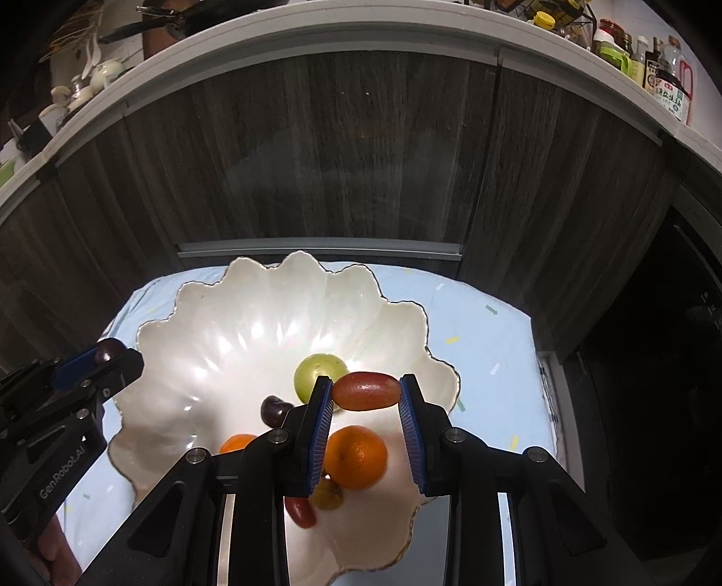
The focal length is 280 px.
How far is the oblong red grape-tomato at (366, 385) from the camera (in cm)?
12.2
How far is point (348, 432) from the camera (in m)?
0.180
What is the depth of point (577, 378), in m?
0.571
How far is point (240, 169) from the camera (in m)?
0.367
